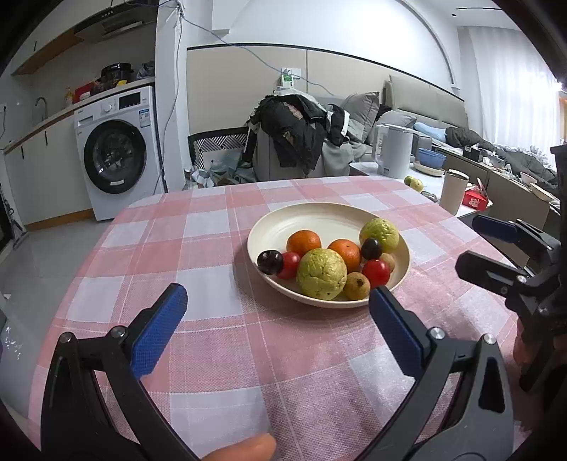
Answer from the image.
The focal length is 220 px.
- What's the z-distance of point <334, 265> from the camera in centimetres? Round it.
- 22 centimetres
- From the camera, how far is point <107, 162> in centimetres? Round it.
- 127 centimetres
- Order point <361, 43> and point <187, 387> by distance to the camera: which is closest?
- point <187, 387>
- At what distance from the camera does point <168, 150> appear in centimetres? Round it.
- 147 centimetres
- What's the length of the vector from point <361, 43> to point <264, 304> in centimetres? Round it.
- 265 centimetres
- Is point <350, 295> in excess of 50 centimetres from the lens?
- no
